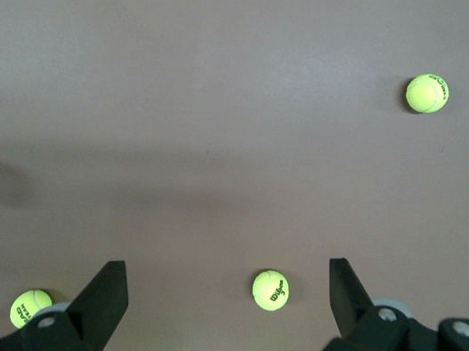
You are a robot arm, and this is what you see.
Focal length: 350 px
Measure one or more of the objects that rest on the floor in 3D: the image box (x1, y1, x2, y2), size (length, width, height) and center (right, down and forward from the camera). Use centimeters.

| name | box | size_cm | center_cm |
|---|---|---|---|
| yellow tennis ball | [406, 74, 449, 114] | [6.3, 6.0, 6.0] | [32.6, -13.9, 56.7] |
| yellow tennis ball | [253, 270, 289, 311] | [6.1, 6.0, 5.7] | [6.9, 20.8, 66.3] |

